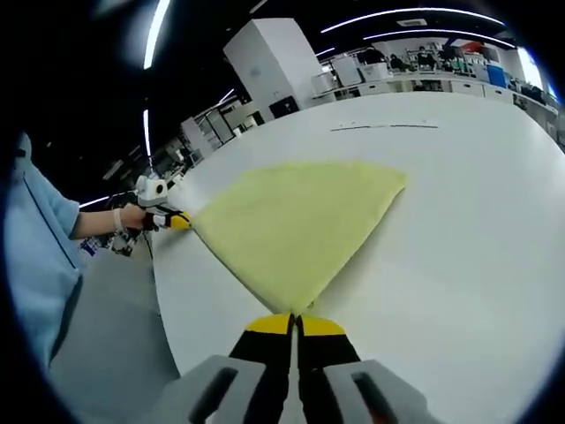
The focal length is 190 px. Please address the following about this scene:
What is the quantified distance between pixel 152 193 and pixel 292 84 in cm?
265.8

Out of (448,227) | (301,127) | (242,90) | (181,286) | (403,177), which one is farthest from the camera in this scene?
(242,90)

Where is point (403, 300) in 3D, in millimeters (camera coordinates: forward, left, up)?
(107, -78, -52)

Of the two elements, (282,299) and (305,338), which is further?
(282,299)

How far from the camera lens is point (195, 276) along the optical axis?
9.27 inches

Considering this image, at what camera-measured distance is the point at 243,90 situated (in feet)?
8.61

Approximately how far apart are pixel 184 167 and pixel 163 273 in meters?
5.07

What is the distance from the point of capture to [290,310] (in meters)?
0.13

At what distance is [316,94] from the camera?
2.21 meters

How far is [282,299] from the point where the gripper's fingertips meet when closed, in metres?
0.03

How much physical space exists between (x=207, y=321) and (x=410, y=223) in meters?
0.23

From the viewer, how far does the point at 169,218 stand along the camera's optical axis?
1.167 feet

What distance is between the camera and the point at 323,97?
2302 millimetres

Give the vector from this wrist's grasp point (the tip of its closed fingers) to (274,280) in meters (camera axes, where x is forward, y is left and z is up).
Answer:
(0.036, 0.027, 0.006)

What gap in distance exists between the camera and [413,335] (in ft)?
0.28

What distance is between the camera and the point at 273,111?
96.64 inches

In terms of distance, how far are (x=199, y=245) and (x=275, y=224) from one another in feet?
0.55

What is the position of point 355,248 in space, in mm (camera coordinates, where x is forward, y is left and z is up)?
(149, -53, -19)

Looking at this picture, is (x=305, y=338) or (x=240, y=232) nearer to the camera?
(x=305, y=338)

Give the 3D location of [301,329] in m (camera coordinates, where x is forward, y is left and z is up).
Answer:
(0.090, -0.005, -0.056)

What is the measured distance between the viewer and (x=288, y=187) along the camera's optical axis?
0.945 feet

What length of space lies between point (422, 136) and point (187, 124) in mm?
6437

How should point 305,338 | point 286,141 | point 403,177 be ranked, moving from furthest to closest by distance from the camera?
1. point 286,141
2. point 403,177
3. point 305,338

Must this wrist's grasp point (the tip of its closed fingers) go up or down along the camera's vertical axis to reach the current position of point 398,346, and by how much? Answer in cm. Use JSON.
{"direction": "down", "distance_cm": 2.1}

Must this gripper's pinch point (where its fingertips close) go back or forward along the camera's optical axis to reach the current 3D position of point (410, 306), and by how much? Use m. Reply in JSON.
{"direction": "back", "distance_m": 0.027}

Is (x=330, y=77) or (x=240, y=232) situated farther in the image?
(x=330, y=77)
